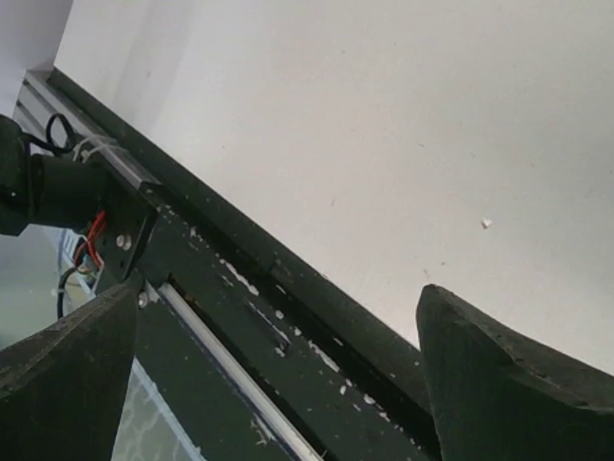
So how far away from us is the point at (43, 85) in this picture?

0.687 metres.

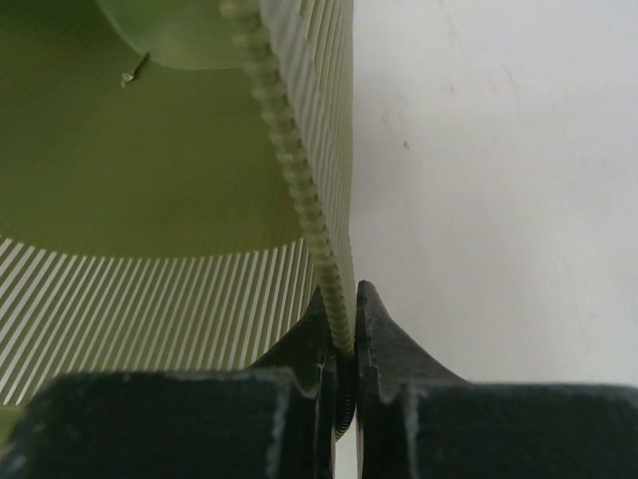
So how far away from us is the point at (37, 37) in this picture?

0.222 metres.

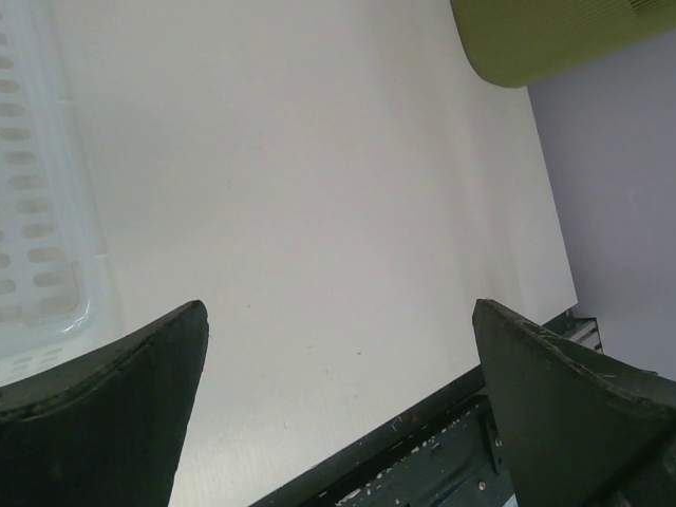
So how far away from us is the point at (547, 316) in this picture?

0.678 metres.

